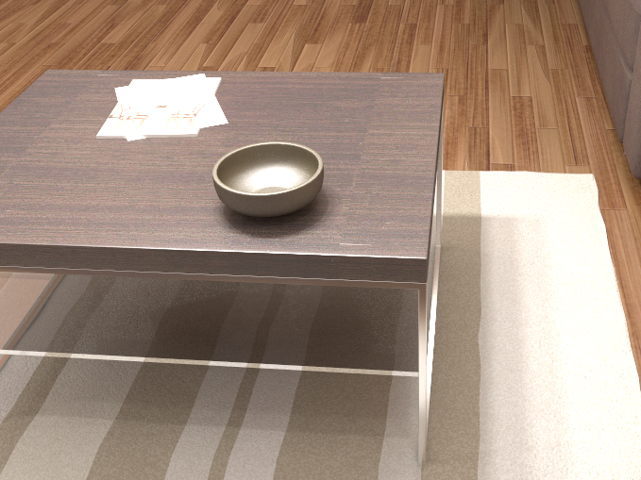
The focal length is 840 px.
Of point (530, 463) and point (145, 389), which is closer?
point (530, 463)

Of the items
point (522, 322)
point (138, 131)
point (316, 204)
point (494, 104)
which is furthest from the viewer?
point (494, 104)

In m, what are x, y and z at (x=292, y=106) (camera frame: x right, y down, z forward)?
(-0.07, -0.33, 2.09)

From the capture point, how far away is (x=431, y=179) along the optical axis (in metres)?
1.74

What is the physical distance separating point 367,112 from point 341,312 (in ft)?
1.66

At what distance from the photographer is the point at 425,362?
1.64 metres

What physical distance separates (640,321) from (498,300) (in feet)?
1.22

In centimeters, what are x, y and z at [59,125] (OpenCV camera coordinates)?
(-63, -28, 207)

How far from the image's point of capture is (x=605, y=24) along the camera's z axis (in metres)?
3.25

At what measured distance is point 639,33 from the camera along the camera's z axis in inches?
103

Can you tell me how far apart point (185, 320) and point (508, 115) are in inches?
72.2

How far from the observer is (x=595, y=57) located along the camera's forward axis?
137 inches

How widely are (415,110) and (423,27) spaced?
2.21m

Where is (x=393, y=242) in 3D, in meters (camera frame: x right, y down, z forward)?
(0.14, 0.01, 1.56)

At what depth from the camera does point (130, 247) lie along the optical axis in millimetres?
1600

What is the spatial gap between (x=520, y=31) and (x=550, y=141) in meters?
1.14

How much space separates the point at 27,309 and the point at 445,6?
306cm

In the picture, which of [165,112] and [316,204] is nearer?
[316,204]

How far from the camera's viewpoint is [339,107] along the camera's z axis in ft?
6.78

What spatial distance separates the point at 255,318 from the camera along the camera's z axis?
1.86 meters

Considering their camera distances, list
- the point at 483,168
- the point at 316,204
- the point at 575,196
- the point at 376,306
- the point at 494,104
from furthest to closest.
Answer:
the point at 494,104, the point at 483,168, the point at 575,196, the point at 376,306, the point at 316,204

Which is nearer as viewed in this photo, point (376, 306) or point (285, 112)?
point (376, 306)

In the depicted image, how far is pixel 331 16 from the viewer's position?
431cm
